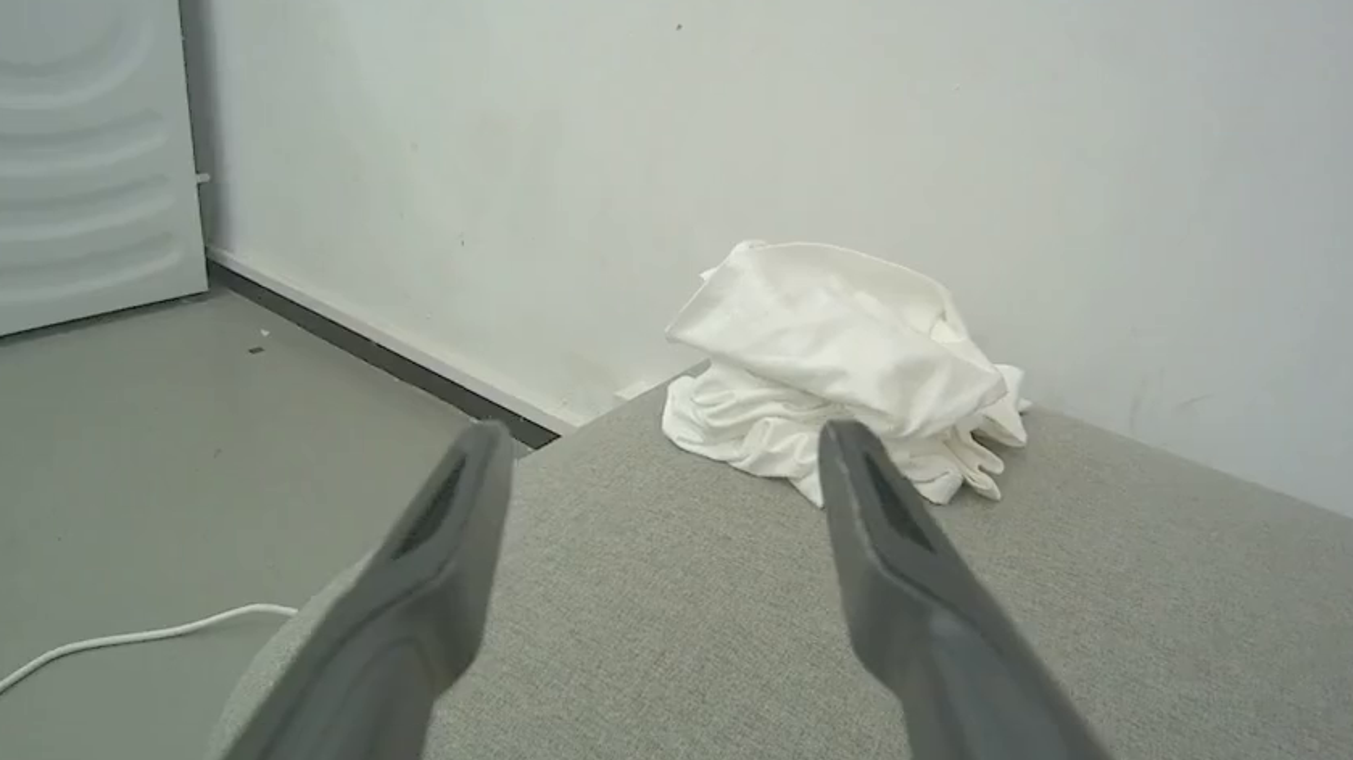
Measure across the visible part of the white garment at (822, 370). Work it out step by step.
Physical span ≈ 17.9 cm
Endpoints: (681, 310), (978, 436)
Span in the image = √((978 − 681)² + (436 − 310)²) = 323 px
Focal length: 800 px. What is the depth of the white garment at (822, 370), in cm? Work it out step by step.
Distance from the camera = focal length × physical span / span in the image = 800 × 17.9 / 323 = 44.3 cm
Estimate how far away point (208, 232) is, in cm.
150.5
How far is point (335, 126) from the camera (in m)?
1.188
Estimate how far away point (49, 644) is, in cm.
74.2
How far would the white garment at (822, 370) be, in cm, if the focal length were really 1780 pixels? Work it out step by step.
Distance from the camera = focal length × physical span / span in the image = 1780 × 17.9 / 323 = 98.6 cm
